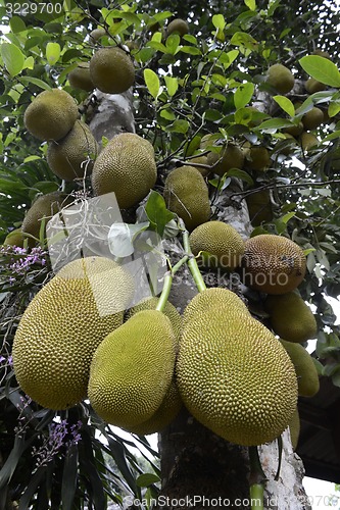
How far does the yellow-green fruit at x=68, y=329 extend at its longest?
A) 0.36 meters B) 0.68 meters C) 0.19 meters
A
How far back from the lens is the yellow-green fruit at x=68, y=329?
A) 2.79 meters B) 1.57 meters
B
